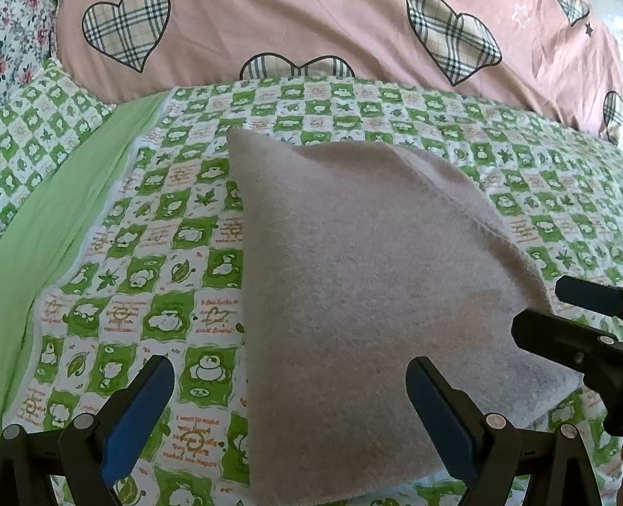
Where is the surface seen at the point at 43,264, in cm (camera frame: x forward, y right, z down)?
(24.3, -31.1, 0.6)

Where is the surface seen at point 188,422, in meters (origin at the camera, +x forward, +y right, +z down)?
(0.159, -0.079, 0.110)

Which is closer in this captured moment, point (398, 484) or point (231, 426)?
point (398, 484)

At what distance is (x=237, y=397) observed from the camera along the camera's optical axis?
0.175 metres

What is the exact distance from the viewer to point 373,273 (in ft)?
0.577

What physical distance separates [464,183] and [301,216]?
0.574 feet

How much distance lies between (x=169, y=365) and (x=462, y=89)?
0.637m

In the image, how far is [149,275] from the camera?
0.242m

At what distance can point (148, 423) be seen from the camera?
0.252 ft

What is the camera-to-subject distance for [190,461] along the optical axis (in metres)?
0.140

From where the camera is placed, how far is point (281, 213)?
0.646 feet

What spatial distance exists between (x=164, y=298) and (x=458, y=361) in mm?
223

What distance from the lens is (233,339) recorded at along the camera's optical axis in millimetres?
204

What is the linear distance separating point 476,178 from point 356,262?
0.923 feet

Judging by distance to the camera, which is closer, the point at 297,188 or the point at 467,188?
the point at 297,188

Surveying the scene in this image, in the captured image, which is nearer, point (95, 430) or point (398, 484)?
point (95, 430)

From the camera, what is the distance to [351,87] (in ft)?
1.458

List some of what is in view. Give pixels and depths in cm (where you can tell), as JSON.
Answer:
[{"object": "checked pillow", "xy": [16, 153]}, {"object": "green-and-white checked bedsheet", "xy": [141, 250], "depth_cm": 26.1}, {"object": "folded grey-beige knit garment", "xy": [368, 298], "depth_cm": 16.5}]
